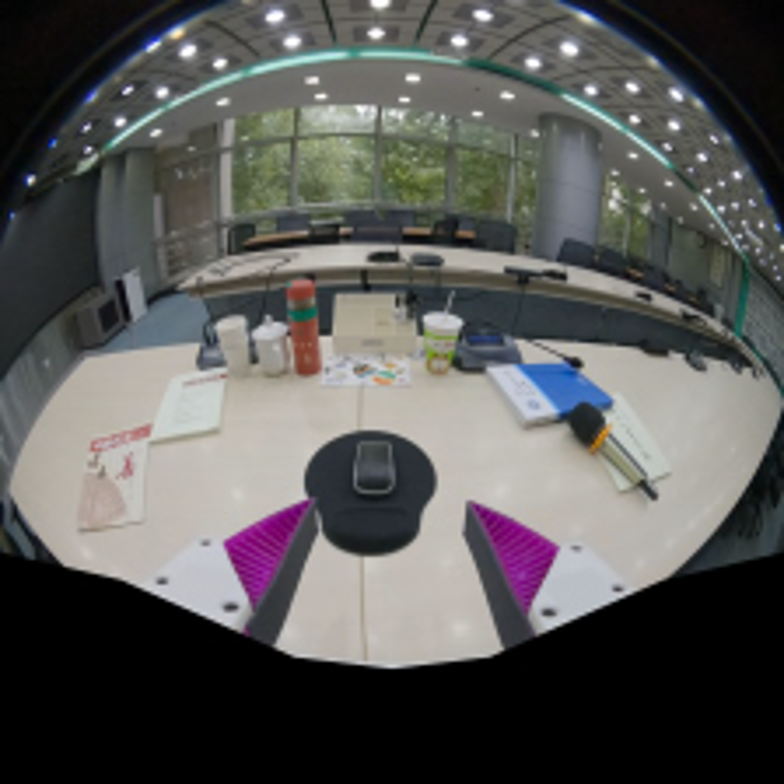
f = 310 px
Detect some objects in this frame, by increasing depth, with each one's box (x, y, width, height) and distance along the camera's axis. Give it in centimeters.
1. black mouse pad: [304, 430, 134, 126], 40.0 cm
2. computer mouse: [354, 441, 42, 56], 48.7 cm
3. black microphone: [567, 402, 91, 98], 51.8 cm
4. white notebook: [598, 392, 74, 98], 56.2 cm
5. white notebook: [150, 368, 78, 73], 59.9 cm
6. white lidded mug: [214, 315, 34, 63], 63.7 cm
7. white paper cup: [214, 315, 34, 35], 63.7 cm
8. red thermos bottle: [287, 280, 35, 94], 64.7 cm
9. white lidded mug: [252, 315, 38, 59], 65.3 cm
10. white paper cup: [424, 312, 38, 62], 66.3 cm
11. blue folder: [518, 364, 94, 56], 66.9 cm
12. white paper cup: [220, 343, 32, 35], 67.8 cm
13. colorful sticker sheet: [322, 354, 88, 34], 75.1 cm
14. beige box: [332, 294, 84, 60], 81.3 cm

